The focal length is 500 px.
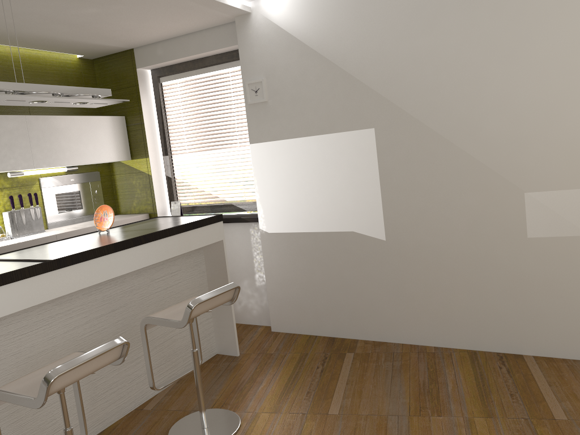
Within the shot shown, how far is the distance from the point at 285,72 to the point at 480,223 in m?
1.86

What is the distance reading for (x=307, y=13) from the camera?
3774mm

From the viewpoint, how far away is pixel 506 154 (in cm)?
329

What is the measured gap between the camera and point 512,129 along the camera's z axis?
3.25m

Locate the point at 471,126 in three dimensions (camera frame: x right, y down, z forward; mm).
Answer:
(1215, -608, 3361)

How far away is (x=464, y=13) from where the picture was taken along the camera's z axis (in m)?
3.26

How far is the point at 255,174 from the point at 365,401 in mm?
2036

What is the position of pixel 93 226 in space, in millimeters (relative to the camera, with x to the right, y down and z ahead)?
(-1733, 82, 4422)

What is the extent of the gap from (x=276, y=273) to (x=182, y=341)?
39.6 inches

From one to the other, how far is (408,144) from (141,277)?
6.78ft

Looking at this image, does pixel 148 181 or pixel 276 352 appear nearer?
pixel 276 352

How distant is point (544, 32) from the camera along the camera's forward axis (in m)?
3.07

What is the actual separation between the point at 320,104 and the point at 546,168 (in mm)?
1640

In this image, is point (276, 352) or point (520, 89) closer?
point (520, 89)

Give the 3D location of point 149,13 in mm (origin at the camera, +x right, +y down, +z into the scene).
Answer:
(-1037, -1510, 3714)

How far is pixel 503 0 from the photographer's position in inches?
124

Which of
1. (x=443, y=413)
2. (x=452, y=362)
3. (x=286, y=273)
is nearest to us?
(x=443, y=413)

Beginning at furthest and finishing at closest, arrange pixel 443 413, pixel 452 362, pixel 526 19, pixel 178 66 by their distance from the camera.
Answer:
pixel 178 66 → pixel 452 362 → pixel 526 19 → pixel 443 413

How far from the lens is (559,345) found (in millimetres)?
3330

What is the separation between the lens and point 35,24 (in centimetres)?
367

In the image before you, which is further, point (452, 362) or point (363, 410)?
point (452, 362)

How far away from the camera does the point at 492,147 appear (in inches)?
131

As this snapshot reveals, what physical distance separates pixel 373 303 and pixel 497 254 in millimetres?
1003
